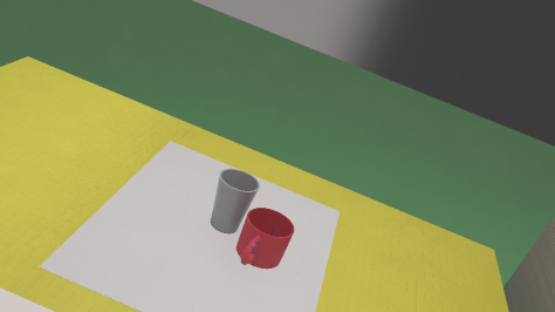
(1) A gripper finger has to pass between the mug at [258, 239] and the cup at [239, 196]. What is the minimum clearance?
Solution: About 1.1 centimeters.
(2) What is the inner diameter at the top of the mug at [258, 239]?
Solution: About 7.3 centimeters.
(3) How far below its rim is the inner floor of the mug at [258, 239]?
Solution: About 6.0 centimeters.
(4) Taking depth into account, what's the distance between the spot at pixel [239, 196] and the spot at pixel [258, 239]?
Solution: About 8.0 centimeters.
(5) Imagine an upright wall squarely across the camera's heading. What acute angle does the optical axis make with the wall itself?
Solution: About 65°.
